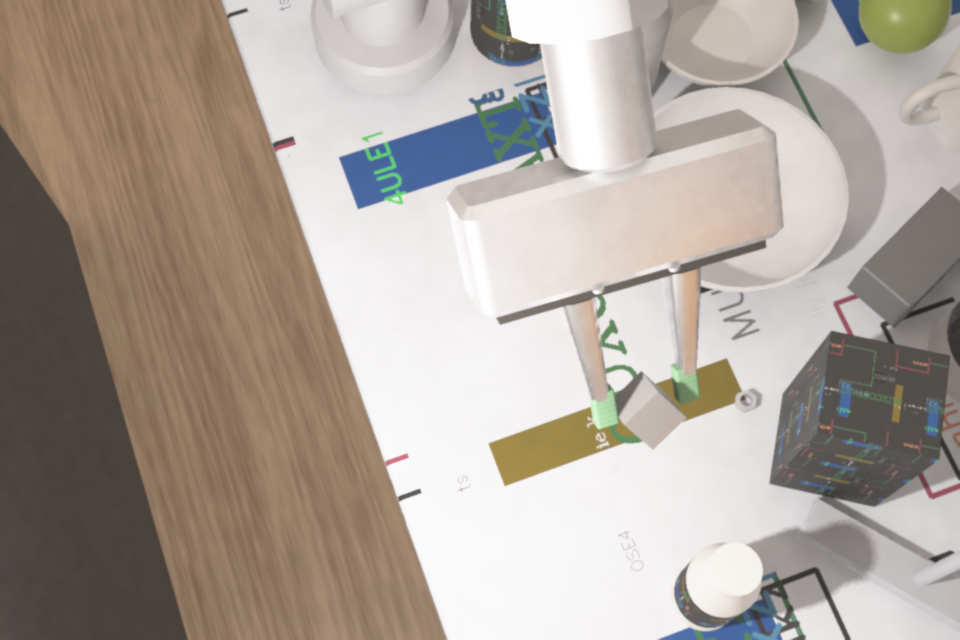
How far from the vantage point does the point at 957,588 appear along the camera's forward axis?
2.738ft

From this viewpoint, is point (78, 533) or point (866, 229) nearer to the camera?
point (866, 229)

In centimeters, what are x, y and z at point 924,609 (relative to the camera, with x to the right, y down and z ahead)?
(28.5, 18.5, 83.4)

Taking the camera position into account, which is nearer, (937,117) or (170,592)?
(937,117)

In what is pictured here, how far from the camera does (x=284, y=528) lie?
149.7cm

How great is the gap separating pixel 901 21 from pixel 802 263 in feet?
0.65

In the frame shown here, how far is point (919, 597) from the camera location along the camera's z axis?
32.76 inches

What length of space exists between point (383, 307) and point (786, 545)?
0.32 meters

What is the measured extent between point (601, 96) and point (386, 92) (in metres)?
0.48

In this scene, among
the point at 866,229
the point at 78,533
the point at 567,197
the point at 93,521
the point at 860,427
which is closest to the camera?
the point at 567,197

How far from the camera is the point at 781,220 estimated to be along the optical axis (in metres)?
0.55

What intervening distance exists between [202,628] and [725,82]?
2.883 ft

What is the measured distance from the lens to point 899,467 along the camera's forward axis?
0.77 metres

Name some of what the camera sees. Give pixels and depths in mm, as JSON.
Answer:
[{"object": "box", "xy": [860, 419], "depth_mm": 752}, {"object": "bowl", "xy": [729, 39], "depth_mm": 985}]

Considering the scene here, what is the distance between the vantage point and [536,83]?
97.4 cm

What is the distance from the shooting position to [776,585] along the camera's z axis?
2.775 feet

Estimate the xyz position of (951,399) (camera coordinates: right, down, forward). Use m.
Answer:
(0.322, 0.054, 0.891)

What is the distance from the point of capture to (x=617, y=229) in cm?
52.9
